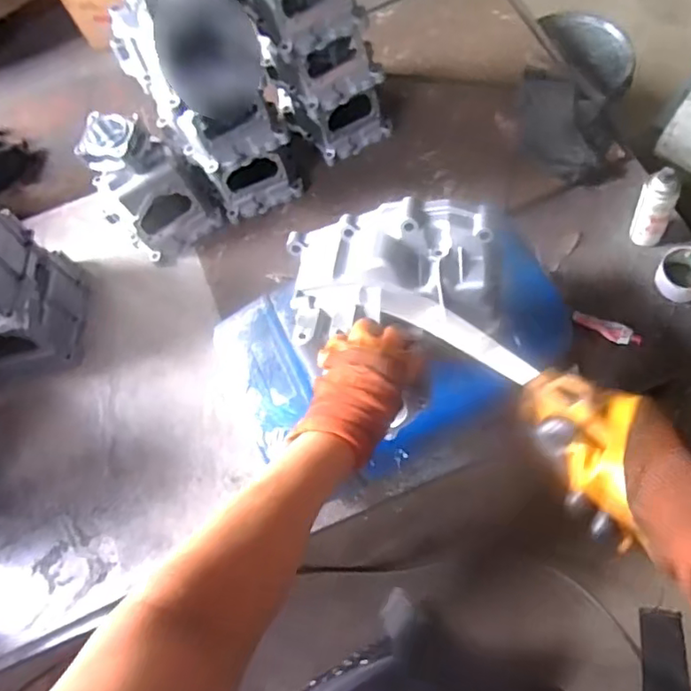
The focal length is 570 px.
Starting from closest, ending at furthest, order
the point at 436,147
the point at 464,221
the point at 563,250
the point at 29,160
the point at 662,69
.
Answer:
the point at 464,221, the point at 563,250, the point at 436,147, the point at 29,160, the point at 662,69

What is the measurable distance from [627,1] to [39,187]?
1.853m

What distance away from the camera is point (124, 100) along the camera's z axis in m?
1.423

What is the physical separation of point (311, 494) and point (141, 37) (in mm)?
791

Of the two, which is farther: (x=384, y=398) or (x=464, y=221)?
(x=464, y=221)

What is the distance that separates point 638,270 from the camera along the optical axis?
970 millimetres

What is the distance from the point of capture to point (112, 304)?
3.813 ft

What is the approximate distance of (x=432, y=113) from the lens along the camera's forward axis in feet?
3.987

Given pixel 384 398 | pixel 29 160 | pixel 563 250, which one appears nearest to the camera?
pixel 384 398

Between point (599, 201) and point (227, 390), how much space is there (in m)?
0.760

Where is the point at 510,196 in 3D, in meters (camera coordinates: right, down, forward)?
(0.316, -0.277, 1.066)

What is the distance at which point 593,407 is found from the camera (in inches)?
13.19

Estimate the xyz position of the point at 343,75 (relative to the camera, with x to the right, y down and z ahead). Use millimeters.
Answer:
(9, -467, 1074)

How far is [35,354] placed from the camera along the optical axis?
3.609 ft

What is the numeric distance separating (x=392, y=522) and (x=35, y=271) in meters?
0.834

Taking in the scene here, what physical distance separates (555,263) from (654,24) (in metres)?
1.423

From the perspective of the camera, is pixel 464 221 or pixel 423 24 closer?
pixel 464 221

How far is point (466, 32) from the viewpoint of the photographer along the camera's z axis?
4.129 ft

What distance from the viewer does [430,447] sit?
0.885 metres

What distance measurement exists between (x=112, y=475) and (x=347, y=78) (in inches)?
30.78

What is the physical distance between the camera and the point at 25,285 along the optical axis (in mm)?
1044

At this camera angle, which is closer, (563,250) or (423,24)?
(563,250)

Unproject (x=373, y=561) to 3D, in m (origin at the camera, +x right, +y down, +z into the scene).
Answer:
(0.070, 0.498, 1.288)
